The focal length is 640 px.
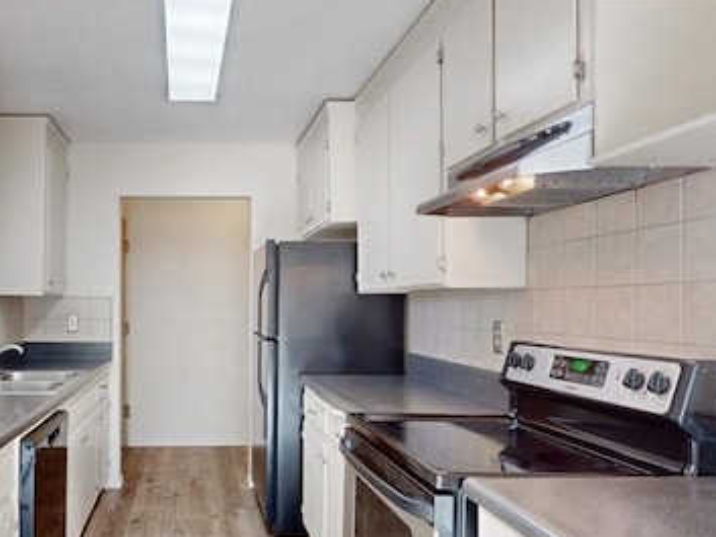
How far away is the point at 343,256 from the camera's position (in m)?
3.47

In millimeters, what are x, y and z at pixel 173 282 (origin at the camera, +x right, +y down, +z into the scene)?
(-1618, 124, 5376)

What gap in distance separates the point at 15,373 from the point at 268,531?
1659mm

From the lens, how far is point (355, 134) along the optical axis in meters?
3.40

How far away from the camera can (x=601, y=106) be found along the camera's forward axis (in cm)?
150

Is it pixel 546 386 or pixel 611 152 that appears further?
pixel 546 386

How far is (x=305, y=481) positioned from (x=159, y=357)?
2.53m

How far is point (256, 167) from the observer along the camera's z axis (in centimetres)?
432

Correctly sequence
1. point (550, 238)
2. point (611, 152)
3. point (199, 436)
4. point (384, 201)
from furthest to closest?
point (199, 436)
point (384, 201)
point (550, 238)
point (611, 152)

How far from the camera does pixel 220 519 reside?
355cm

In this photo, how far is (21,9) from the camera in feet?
7.26

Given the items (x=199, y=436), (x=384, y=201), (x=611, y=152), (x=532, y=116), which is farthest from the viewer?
(x=199, y=436)

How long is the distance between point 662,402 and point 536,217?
918mm

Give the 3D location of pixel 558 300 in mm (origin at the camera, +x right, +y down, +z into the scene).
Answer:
(612, 110, 2164)

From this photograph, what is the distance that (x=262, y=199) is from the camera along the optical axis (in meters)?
4.31

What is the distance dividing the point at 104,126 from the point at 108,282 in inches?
40.0

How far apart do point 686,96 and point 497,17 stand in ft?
1.95

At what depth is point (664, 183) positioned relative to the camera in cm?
175

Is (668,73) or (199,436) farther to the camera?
(199,436)

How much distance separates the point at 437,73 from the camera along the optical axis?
2364 millimetres

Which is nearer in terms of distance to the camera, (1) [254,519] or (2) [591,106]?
(2) [591,106]

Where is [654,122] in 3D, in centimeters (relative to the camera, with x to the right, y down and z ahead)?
(64, -32, 159)

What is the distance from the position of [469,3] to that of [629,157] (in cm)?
96
